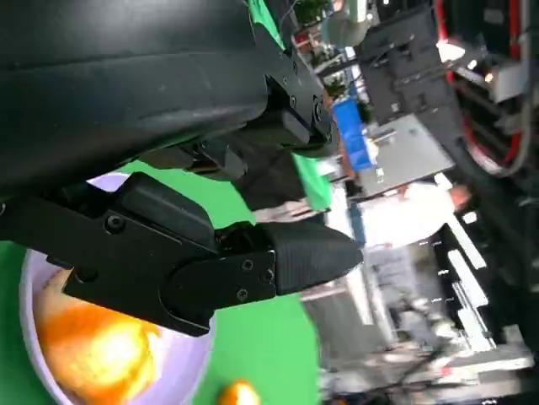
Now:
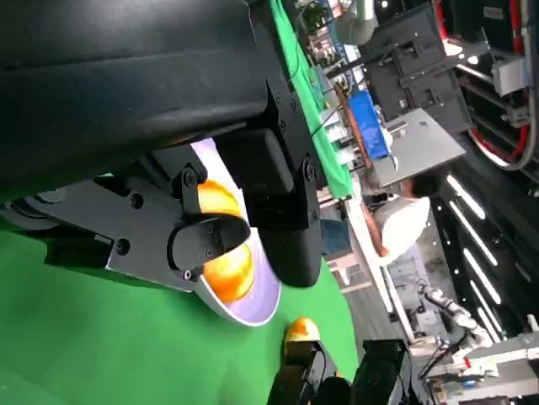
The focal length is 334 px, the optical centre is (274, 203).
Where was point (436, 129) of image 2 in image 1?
[425, 137]
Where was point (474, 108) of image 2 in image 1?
[470, 112]
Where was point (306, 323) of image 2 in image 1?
[240, 392]
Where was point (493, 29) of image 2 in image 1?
[492, 34]
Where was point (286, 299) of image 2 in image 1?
[226, 354]
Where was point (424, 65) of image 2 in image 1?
[419, 69]
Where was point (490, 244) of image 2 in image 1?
[479, 247]
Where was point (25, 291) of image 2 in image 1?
out of view
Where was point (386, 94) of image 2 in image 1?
[378, 97]
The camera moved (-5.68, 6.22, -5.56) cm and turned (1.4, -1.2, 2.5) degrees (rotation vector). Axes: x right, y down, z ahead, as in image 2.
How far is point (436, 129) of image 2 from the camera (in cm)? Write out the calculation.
In image 1: (425, 137)
Lens distortion: small
With the camera's turn undone = (425, 137) rotated by (-1.4, 1.2, -2.5) degrees = (430, 138)
Parallax in y = 138 − 129 = 9 px, too small to triangulate
Depth by eye ≈ 157.6 cm
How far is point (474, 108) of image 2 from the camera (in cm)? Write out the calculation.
In image 1: (470, 112)
Lens distortion: small
With the camera's turn undone = (470, 112) rotated by (-1.4, 1.2, -2.5) degrees = (474, 111)
Parallax in y = 111 − 108 = 3 px, too small to triangulate
Depth by eye ≈ 541.9 cm
